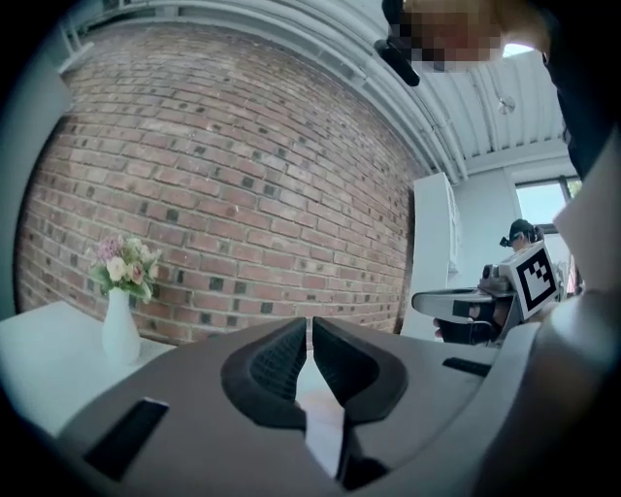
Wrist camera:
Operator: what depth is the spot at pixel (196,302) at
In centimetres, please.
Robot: 38.0 cm.
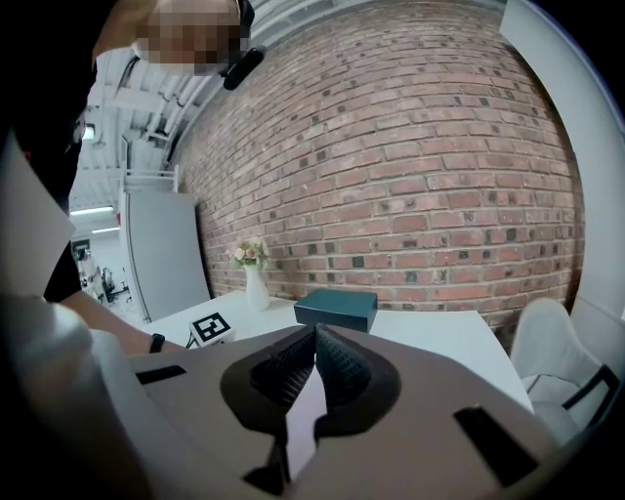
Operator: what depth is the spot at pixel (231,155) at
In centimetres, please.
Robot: 78.3 cm.
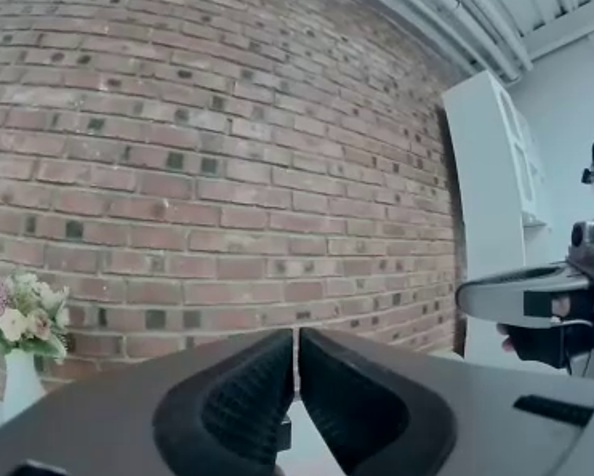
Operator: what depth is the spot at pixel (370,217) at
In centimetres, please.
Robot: 79.4 cm.
